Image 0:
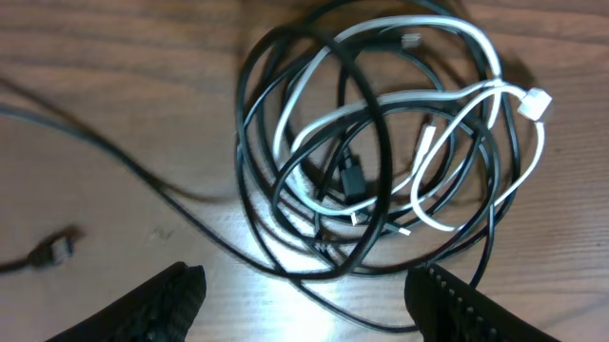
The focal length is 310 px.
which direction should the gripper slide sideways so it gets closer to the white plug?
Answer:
Right
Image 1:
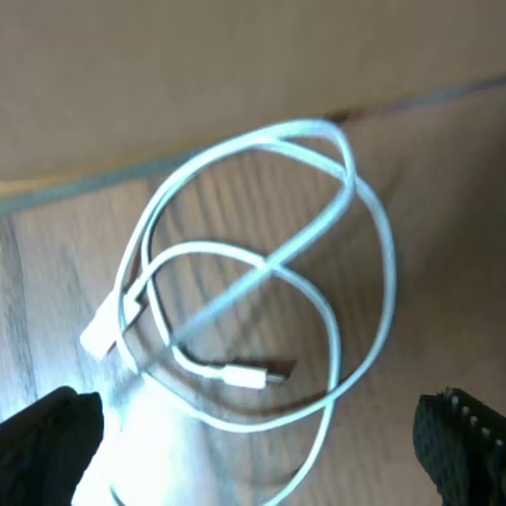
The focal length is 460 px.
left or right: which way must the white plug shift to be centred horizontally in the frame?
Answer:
Right
